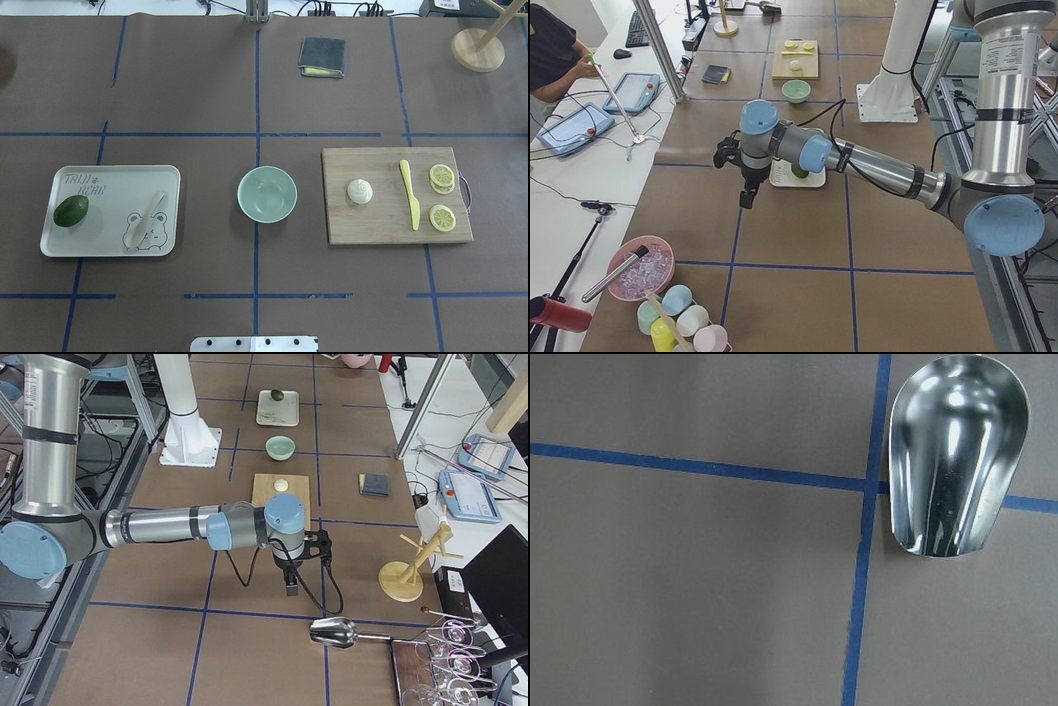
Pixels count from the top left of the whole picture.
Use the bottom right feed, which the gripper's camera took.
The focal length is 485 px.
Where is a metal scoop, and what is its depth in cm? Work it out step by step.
Pixel: (956, 454)
Opposite edges: (892, 408), (1029, 408)
Apparent size = 1029 - 892 = 137 px
Actual size ≈ 9.5 cm
Depth = focal length × actual size / apparent size = 485 × 9.5 / 137 = 33.6 cm
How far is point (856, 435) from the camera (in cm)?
39.2
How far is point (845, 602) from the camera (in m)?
0.38
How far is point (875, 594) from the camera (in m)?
0.38
